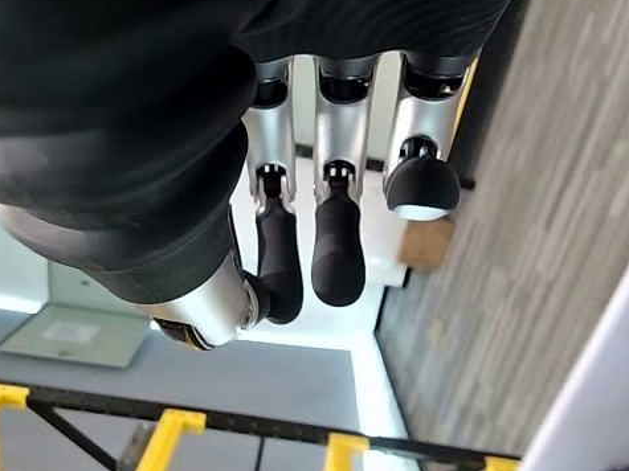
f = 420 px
Query: The spot at <530, 188> and the spot at <563, 150>: distance? Use centimetres. Round it.
Result: 13 centimeters.
Query: What's the distance to the spot at <466, 218> from the camera position? Use centimetres. Round it.
Result: 139 centimeters.
Query: Say the depth of the spot at <530, 188>. Use centimetres. Round it.
Result: 111 centimeters.
Query: Quick check: how far is the spot at <466, 218> from the spot at <511, 278>? Use centimetres. Round it.
Result: 30 centimeters.
Query: Depth to the spot at <487, 163>, please. Use centimetres. Round it.
Result: 130 centimeters.
